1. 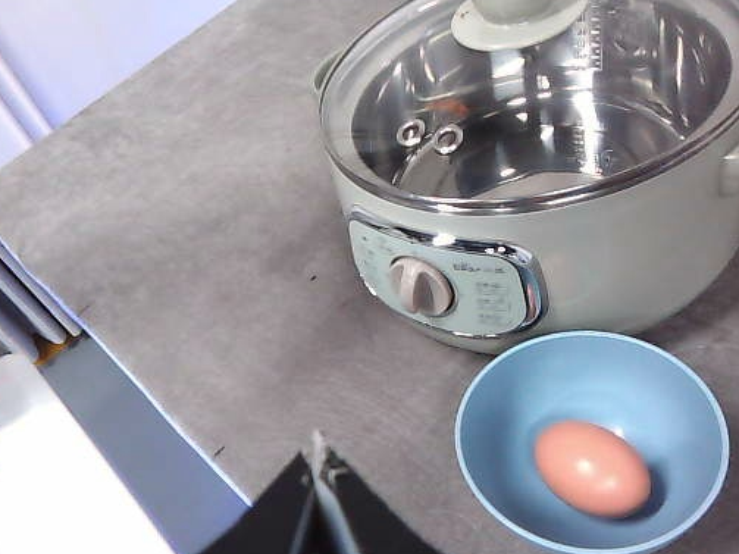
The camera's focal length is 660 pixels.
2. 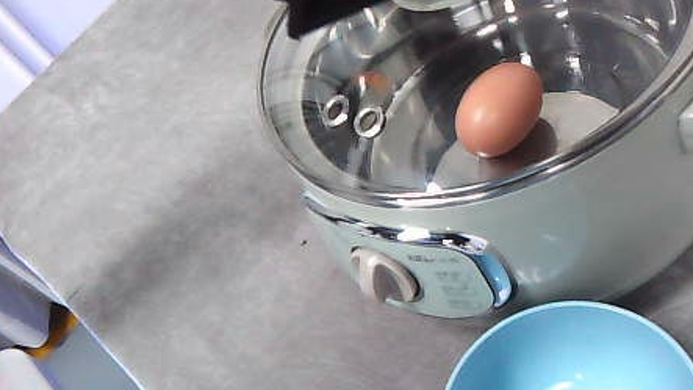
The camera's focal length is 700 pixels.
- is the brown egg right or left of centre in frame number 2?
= right
